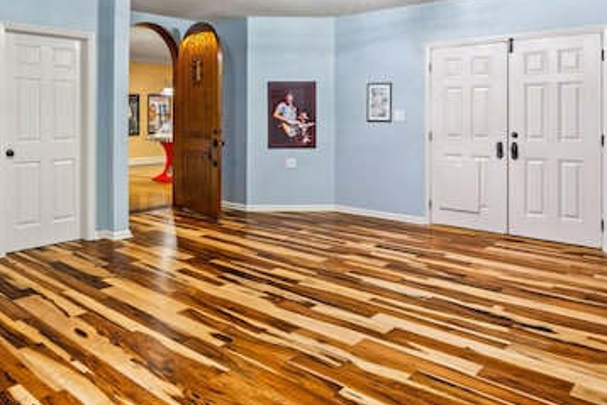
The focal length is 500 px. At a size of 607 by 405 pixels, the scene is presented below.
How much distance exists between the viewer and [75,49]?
4790mm

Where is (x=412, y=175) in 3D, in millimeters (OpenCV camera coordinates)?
(1291, -355, 6294)

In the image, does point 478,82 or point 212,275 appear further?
point 478,82

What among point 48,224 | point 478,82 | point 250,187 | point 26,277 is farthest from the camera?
point 250,187

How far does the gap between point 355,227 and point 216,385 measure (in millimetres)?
3656

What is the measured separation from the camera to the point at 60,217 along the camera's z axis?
4939 millimetres

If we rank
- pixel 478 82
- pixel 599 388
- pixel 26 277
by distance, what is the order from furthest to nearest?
1. pixel 478 82
2. pixel 26 277
3. pixel 599 388

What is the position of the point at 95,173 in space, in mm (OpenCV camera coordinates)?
(-2197, -301, 5089)

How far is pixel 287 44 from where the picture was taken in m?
6.58

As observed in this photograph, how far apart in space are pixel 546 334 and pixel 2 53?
4728 mm

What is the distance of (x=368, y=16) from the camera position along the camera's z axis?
6319 mm

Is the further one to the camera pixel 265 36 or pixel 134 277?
pixel 265 36

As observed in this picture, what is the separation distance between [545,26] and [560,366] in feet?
12.0

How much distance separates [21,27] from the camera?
13.9 ft

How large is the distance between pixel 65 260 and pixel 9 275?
0.52m

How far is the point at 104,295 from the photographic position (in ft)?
11.8

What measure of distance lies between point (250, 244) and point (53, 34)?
2.87 meters

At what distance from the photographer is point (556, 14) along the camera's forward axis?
16.9 ft

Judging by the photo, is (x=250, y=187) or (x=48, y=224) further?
(x=250, y=187)

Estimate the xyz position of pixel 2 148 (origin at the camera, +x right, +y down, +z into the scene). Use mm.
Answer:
(-2762, -487, 4297)

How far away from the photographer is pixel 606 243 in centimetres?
525

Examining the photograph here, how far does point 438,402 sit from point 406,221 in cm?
399

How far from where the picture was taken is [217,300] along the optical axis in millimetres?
3627
